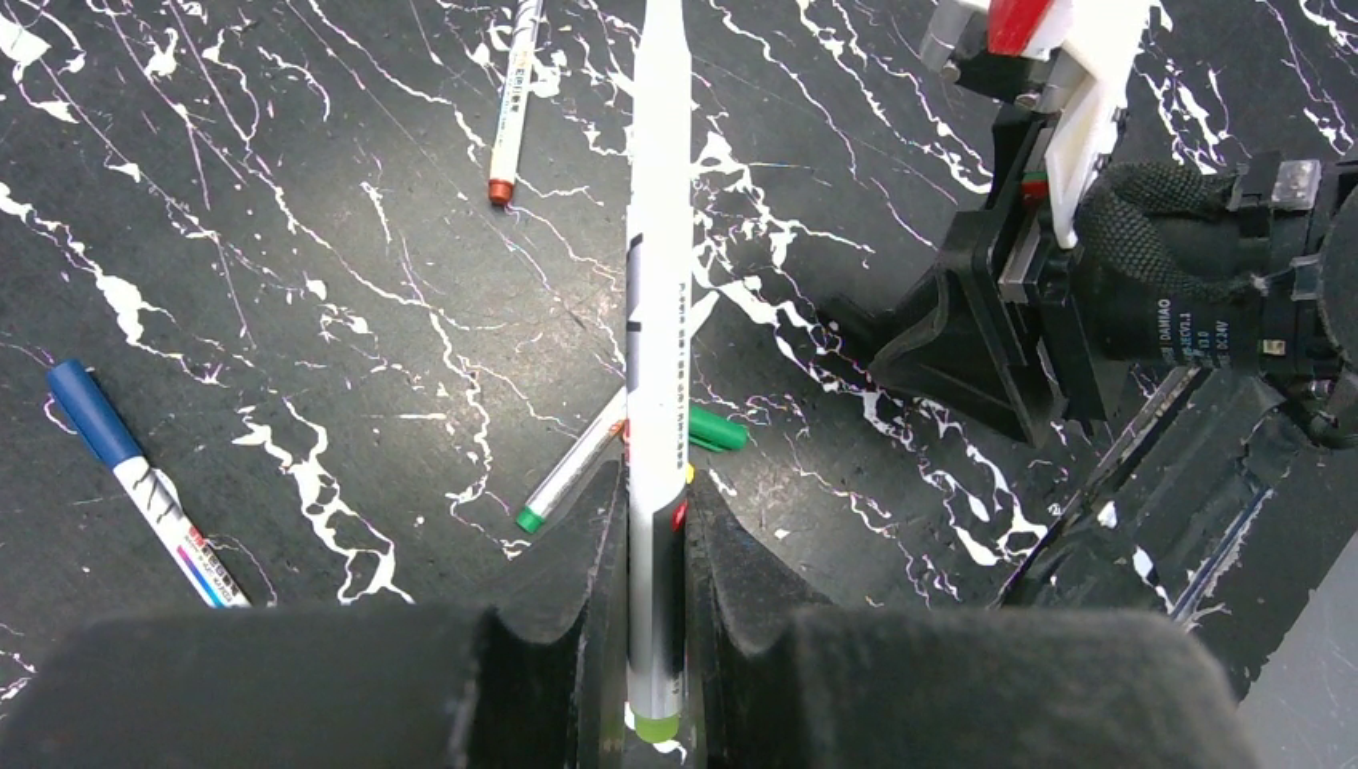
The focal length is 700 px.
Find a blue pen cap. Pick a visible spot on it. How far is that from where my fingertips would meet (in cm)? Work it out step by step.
Where the fingertips would meet: at (657, 478), depth ≈ 14.9 cm
Blue pen cap: at (77, 393), depth ≈ 24.5 cm
Forward = object depth - fingertip depth = 24.5 - 14.9 = 9.6 cm
Right of the fingertips ≈ -20.9 cm
Down from the fingertips ≈ -1.8 cm
Straight-line distance = √(forward² + right² + down²) = √(9.6² + (-20.9)² + (-1.8)²) = 23.1 cm
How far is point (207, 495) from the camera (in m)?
0.258
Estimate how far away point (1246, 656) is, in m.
0.346
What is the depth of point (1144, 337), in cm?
20.2
